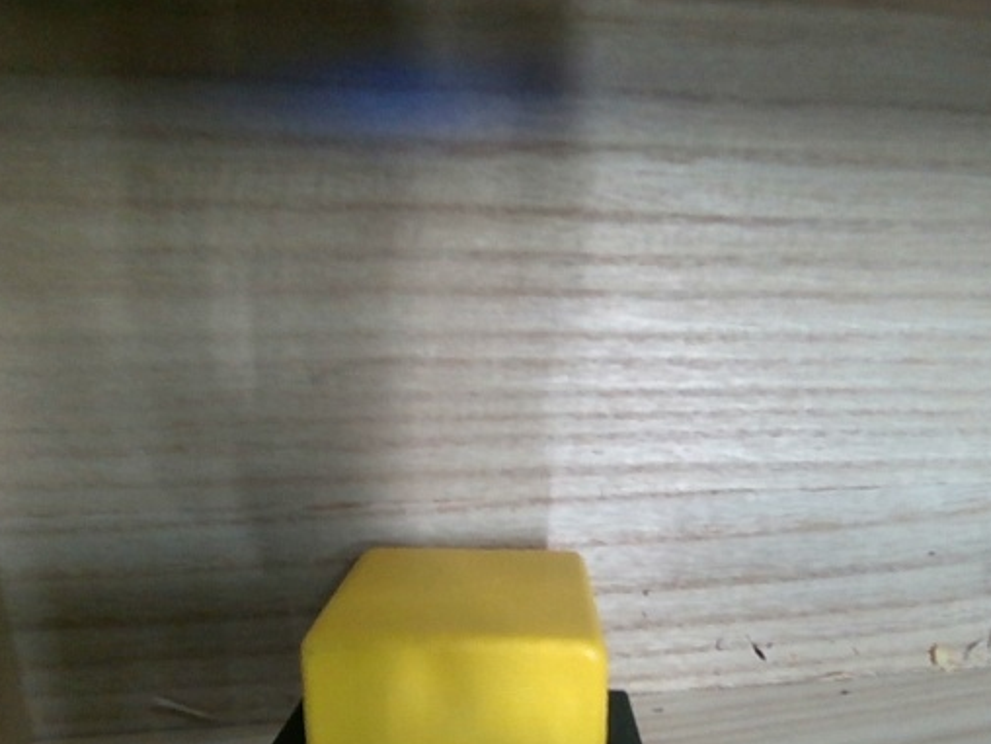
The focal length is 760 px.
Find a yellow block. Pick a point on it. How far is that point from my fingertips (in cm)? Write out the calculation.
Where the fingertips would meet: at (472, 731), depth ≈ 16.4 cm
Yellow block: at (453, 662), depth ≈ 12.4 cm
Forward = object depth − fingertip depth = 12.4 − 16.4 = -4.0 cm
Right of the fingertips ≈ 0.0 cm
Down from the fingertips ≈ -2.6 cm
Total distance = √(forward² + right² + down²) = √((-4.0)² + 0.0² + (-2.6)²) = 4.8 cm
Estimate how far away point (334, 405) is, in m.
0.167
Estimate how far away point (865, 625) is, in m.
0.198
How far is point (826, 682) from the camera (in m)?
0.199
